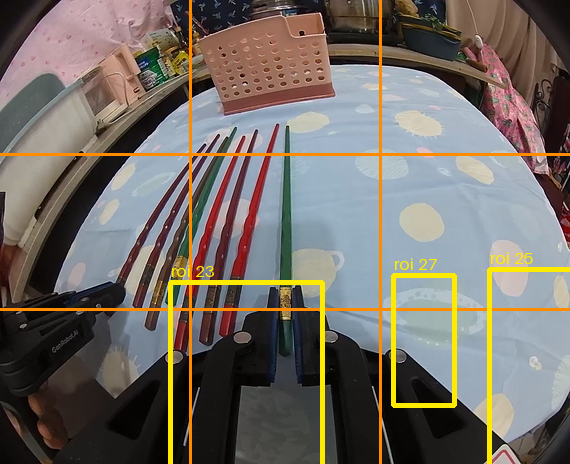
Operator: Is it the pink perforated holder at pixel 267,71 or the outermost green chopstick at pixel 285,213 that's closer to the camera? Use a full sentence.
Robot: From the camera's viewpoint, the closer of the pink perforated holder at pixel 267,71 and the outermost green chopstick at pixel 285,213 is the outermost green chopstick.
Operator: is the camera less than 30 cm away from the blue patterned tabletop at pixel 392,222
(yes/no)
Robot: Yes
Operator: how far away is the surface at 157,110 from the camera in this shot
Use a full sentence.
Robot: The camera is separated from the surface at 157,110 by 51.5 cm.
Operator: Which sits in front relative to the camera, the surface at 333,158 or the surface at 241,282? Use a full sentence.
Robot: Of the two, the surface at 333,158 and the surface at 241,282, the one nearest the camera is the surface at 241,282.
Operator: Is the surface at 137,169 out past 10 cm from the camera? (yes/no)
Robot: Yes
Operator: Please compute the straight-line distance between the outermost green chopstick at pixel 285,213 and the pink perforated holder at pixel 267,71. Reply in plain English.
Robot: Straight-line distance, the outermost green chopstick at pixel 285,213 to the pink perforated holder at pixel 267,71: 24.6 cm.
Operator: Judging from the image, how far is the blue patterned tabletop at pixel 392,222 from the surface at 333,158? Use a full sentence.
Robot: The real-world distance between the blue patterned tabletop at pixel 392,222 and the surface at 333,158 is approximately 8.7 cm.
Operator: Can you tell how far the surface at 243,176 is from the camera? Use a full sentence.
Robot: From the viewpoint of this photo, the surface at 243,176 is 20.5 cm away.
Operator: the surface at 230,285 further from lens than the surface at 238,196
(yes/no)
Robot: No
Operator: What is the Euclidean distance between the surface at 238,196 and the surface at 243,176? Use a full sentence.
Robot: A straight line from the surface at 238,196 to the surface at 243,176 would be 2.8 cm long.
